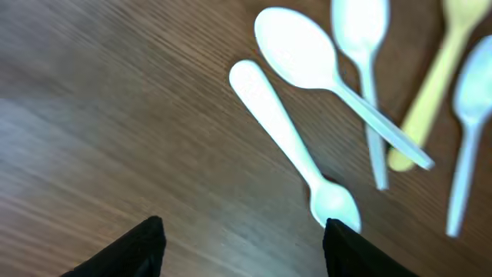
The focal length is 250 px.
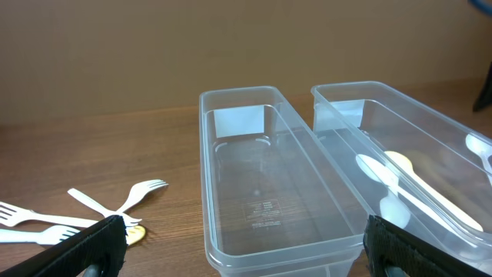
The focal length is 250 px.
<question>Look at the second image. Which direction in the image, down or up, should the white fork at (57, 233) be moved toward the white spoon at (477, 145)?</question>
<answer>up</answer>
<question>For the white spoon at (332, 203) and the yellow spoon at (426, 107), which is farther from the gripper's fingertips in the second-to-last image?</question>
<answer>yellow spoon</answer>
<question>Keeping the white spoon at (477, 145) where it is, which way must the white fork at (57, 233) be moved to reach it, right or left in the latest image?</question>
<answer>right</answer>
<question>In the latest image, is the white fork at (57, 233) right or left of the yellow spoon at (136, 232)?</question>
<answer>left</answer>
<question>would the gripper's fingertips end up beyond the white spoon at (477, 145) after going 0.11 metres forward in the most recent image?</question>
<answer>no</answer>
